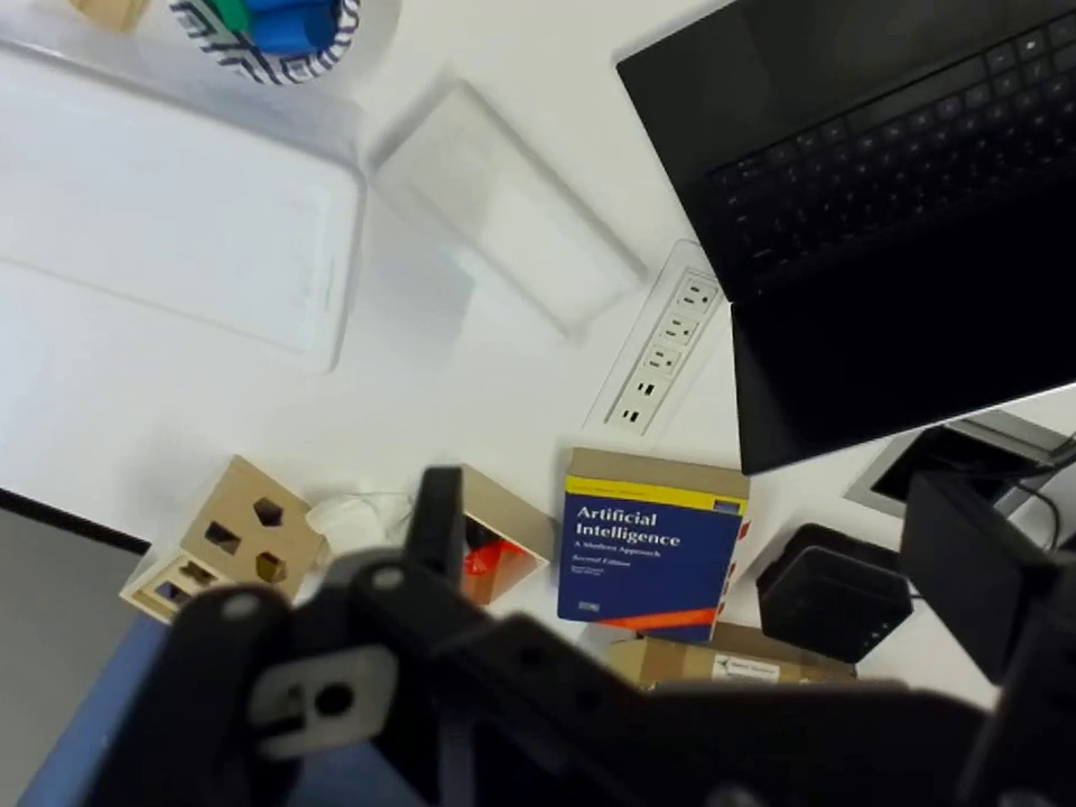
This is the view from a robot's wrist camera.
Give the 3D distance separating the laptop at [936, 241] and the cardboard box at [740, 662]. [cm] It's about 50.7 centimetres.
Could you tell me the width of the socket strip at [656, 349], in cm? Approximately 7.4 centimetres.
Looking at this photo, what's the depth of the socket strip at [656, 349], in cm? That's 75.9 centimetres.
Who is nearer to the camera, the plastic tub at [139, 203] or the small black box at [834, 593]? Should be the plastic tub.
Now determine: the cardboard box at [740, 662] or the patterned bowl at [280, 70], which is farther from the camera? My answer is the cardboard box.
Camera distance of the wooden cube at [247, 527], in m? Estimated at 0.891 metres.
